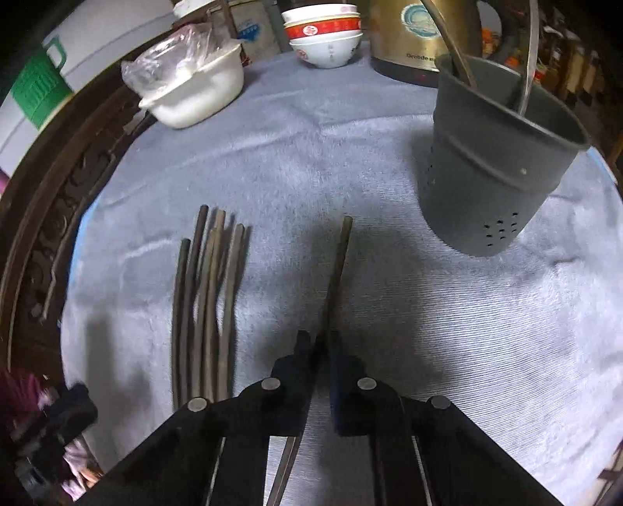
**Question:** quick q: the grey holder seen at x=495, y=164 farther from cam than the single chopstick seen at x=338, y=268?
**Answer:** No

**Question:** So how far away from us is the spot at pixel x=373, y=278 in this picture? Use a full sentence.
**Answer:** In camera coordinates, the spot at pixel x=373, y=278 has a depth of 5 in.

**Question:** From the camera's point of view, which is nearer: the spot at pixel x=144, y=227 or the spot at pixel x=218, y=229? Use a full sentence.
**Answer:** From the camera's viewpoint, the closer of the spot at pixel x=144, y=227 and the spot at pixel x=218, y=229 is the spot at pixel x=218, y=229.

**Question:** Estimate, in the real 3D scene, the distance from the single chopstick seen at x=338, y=268 to the grey holder seen at x=495, y=164. Use a full sentence.
**Answer:** The distance separating the single chopstick seen at x=338, y=268 and the grey holder seen at x=495, y=164 is roughly 4 in.

**Question:** Find the distance between the spot at pixel x=333, y=343 and the camera. Use a full sentence.
**Answer:** Measured from the camera, the spot at pixel x=333, y=343 is 4 in away.

